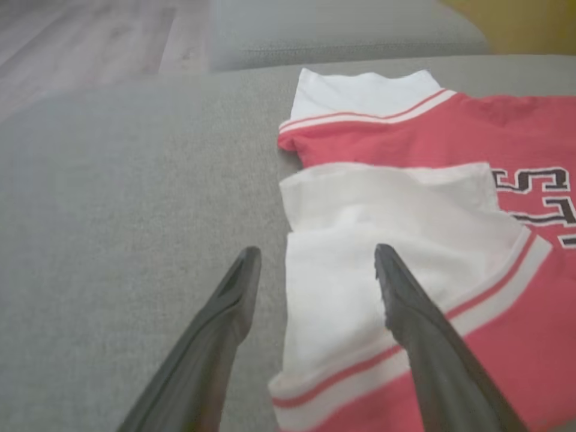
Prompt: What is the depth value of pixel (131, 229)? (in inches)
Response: about 7.3 in

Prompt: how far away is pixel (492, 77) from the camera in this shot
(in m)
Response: about 0.306 m

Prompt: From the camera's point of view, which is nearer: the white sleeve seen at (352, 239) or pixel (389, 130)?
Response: the white sleeve seen at (352, 239)

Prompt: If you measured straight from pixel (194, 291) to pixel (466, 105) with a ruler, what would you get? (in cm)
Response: about 25.4 cm

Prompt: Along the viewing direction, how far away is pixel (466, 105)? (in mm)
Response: about 238 mm

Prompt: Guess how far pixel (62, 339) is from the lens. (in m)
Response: about 0.145 m

